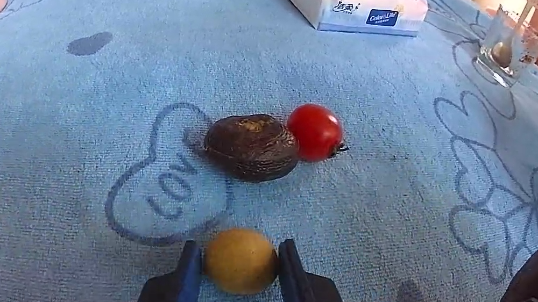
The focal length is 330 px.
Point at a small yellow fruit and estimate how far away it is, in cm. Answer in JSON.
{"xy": [240, 261], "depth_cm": 11.1}
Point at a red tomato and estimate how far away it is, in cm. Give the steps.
Pixel: (314, 132)
Opposite edges: (304, 104), (327, 157)
Apparent size = √((327 - 304)² + (157 - 104)²) = 58 px
Real size ≈ 2.9 cm
Depth = focal length · real size / apparent size = 330 · 2.9 / 58 = 16.5 cm
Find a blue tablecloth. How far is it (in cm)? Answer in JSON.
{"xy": [28, 187], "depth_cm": 13.4}
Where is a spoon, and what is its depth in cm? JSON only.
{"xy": [507, 53], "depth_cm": 25.1}
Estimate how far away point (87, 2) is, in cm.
24.6
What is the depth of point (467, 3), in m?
0.362
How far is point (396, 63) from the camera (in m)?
0.236
